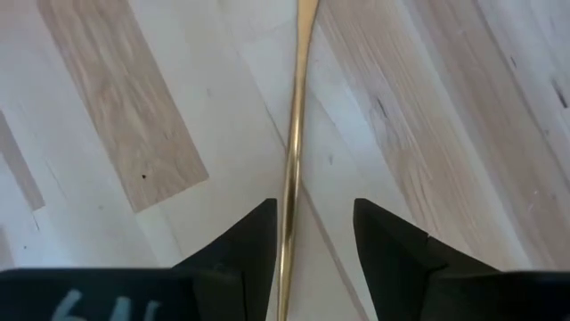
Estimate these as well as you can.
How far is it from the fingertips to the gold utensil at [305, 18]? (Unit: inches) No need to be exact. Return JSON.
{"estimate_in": 4}

